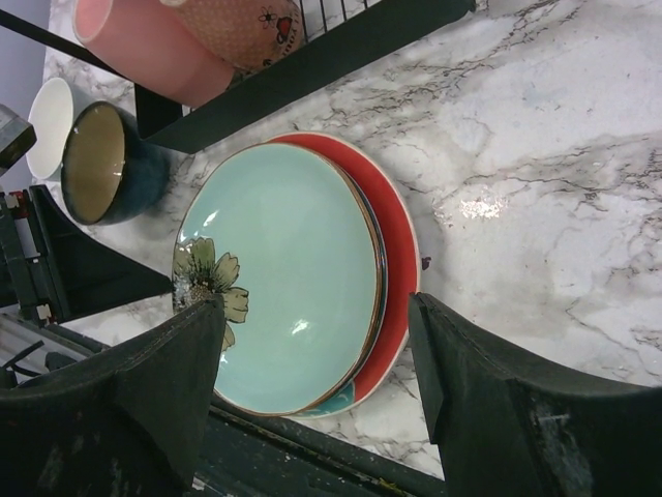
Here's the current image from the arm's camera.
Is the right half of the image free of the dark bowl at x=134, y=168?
yes

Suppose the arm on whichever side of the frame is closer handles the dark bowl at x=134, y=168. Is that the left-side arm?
yes

